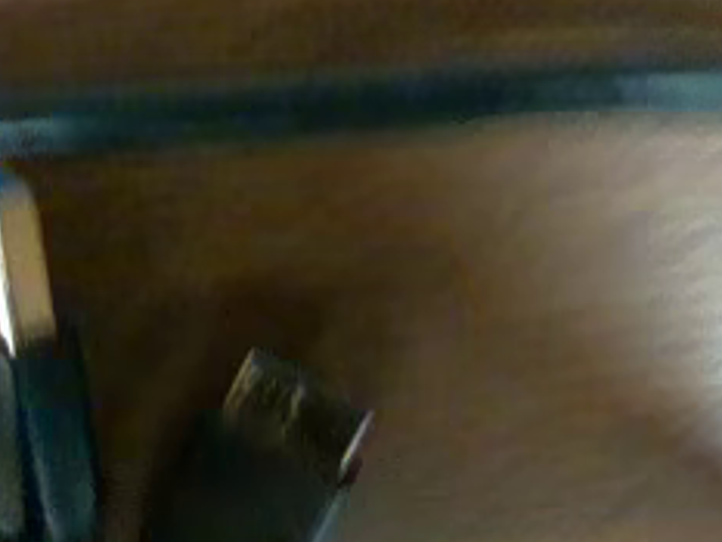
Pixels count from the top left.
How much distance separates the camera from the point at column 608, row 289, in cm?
Approx. 9.4 centimeters.
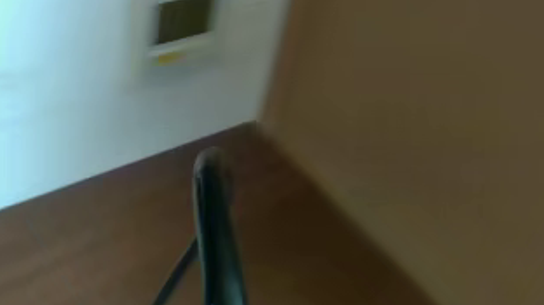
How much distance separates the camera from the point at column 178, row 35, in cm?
Approx. 66.7 centimeters.
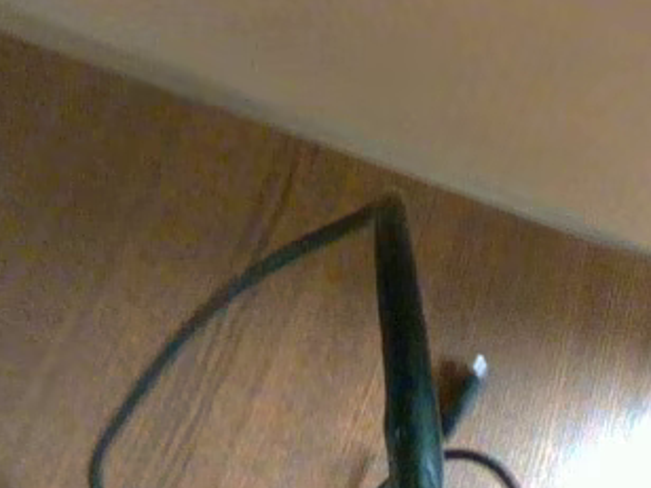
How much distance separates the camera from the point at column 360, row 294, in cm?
Approx. 42.3 centimeters.
